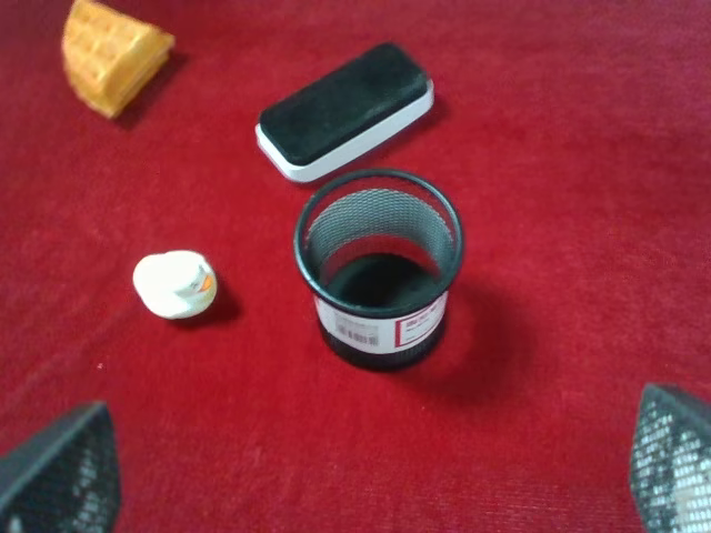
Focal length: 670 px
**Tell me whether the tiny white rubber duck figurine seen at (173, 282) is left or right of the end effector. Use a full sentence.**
The side of the gripper that the tiny white rubber duck figurine seen at (173, 282) is on is the left.

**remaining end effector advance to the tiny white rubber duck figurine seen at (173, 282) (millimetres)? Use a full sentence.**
In the pointing direction, the distance still to close between the jaws and the tiny white rubber duck figurine seen at (173, 282) is 276 millimetres.

